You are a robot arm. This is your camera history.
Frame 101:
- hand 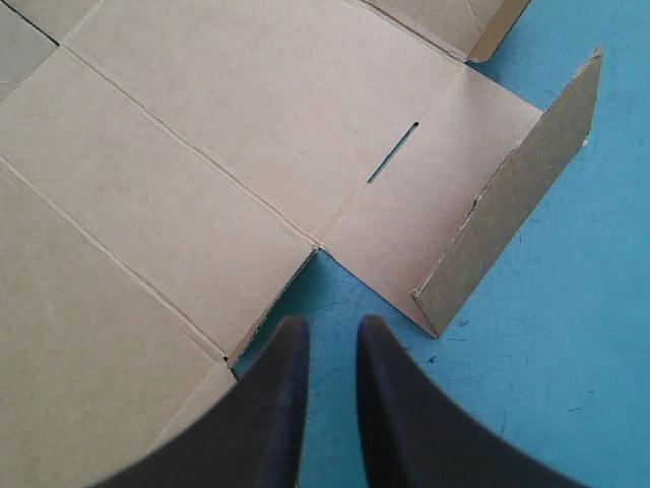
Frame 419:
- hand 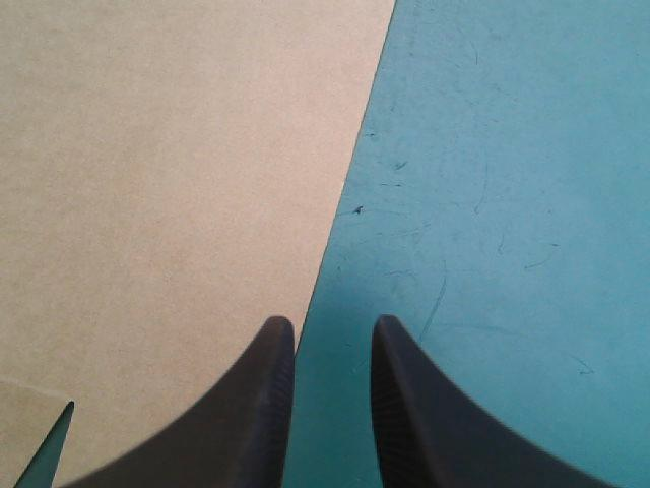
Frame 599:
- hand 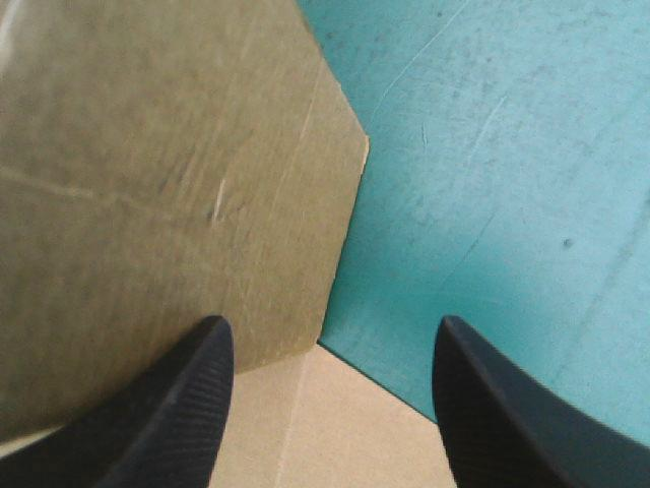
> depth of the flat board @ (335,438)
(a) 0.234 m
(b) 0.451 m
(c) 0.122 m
a
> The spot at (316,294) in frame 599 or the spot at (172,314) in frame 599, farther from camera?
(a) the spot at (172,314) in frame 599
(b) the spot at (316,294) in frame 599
b
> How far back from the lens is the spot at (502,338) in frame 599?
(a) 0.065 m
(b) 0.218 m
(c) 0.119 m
b
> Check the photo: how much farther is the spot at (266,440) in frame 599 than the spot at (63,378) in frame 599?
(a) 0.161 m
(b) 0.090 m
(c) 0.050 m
a
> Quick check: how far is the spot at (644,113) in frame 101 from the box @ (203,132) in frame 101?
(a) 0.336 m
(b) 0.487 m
a
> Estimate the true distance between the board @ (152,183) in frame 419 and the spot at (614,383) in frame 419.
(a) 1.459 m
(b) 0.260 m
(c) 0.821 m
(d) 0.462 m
b
